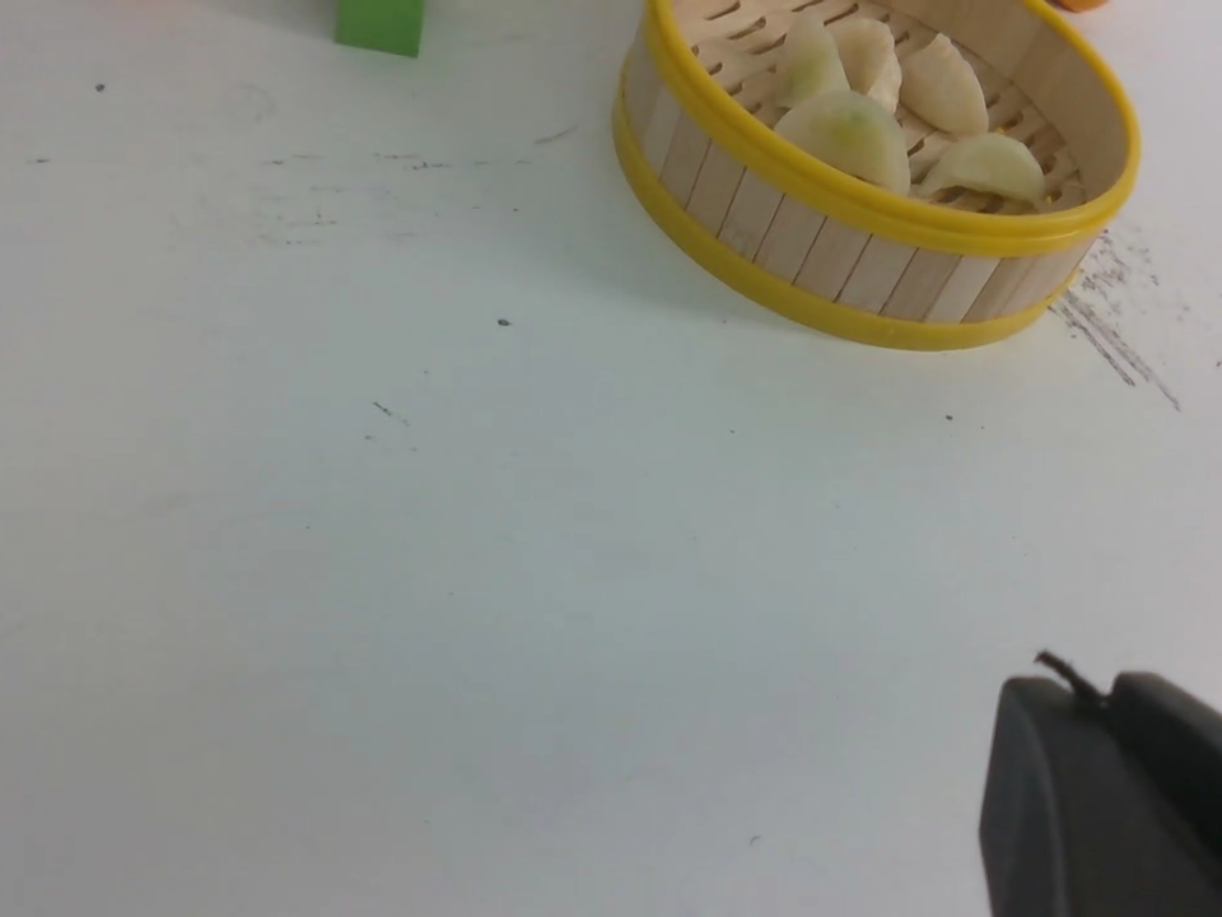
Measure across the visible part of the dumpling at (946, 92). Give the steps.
True span ≈ 3.1 cm
Opposite edges: (919, 115), (973, 72)
Span in pixels = sqrt((973 - 919)^2 + (115 - 72)^2) = 69 px
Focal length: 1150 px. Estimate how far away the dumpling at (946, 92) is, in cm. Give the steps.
Depth = focal length * true span / span in pixels = 1150 * 3.1 / 69 = 51.7 cm
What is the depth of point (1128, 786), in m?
0.094
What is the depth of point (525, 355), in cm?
40.4
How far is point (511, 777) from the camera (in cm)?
30.8
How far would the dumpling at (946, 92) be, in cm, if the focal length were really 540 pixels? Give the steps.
Depth = focal length * true span / span in pixels = 540 * 3.1 / 69 = 24.3 cm
